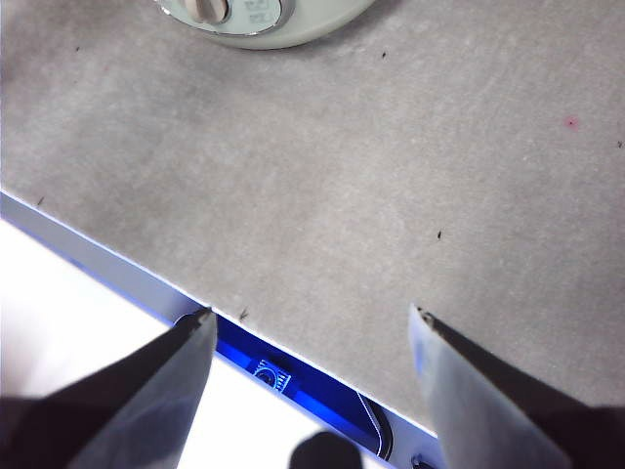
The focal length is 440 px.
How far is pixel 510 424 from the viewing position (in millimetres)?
82

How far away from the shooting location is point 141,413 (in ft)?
0.276

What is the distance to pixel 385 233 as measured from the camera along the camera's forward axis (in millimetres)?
341

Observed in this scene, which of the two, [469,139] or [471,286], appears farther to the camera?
[469,139]

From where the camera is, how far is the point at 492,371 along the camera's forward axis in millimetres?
94

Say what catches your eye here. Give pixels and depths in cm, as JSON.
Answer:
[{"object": "pot", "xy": [322, 23], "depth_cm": 35.4}]

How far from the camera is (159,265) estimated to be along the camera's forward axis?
36.2 cm

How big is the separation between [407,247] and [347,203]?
5.9 centimetres

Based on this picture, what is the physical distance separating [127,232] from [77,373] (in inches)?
4.70

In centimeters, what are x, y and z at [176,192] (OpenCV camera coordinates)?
(-12.4, -3.4, 37.8)

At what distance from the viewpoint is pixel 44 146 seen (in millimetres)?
412

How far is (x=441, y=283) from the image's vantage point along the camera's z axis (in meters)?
0.324

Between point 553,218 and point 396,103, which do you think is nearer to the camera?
point 553,218

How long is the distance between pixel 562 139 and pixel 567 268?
0.100m

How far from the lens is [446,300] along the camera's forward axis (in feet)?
1.050

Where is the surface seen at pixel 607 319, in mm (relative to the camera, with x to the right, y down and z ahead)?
(195, 59, 299)

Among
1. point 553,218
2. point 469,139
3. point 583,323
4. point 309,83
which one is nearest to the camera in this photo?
point 583,323

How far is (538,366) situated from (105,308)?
13.03 inches
